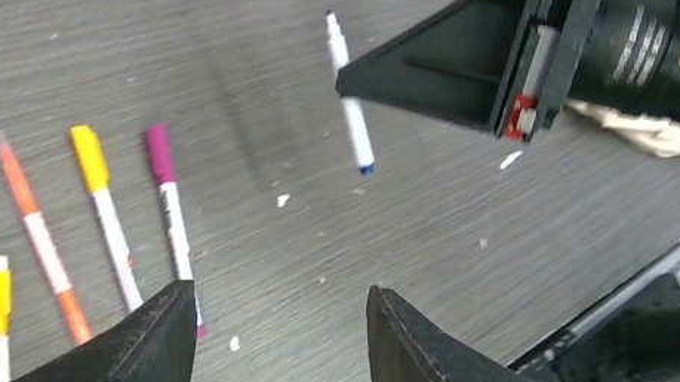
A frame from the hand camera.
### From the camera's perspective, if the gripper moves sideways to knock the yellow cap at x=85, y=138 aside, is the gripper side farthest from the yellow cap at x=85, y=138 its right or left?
right

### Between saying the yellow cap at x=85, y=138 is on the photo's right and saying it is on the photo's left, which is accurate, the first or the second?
the second

